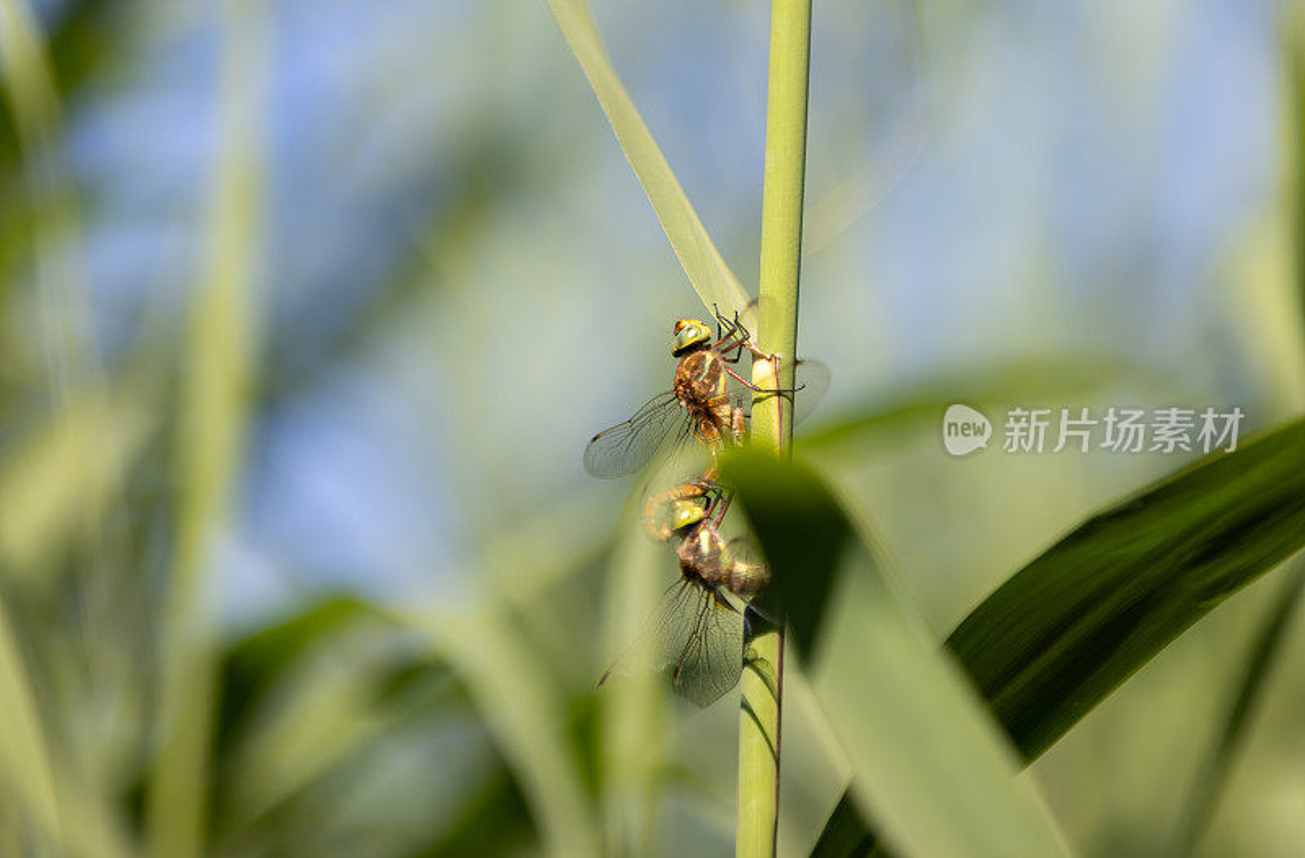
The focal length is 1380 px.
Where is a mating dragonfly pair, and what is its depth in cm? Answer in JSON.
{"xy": [698, 504], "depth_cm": 32.8}
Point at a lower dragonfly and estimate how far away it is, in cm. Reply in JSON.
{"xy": [697, 597], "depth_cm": 36.1}
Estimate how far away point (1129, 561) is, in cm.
23.6
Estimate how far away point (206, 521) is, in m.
0.41
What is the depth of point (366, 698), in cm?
47.9
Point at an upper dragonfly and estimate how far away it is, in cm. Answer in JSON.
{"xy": [695, 400], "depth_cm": 35.2}
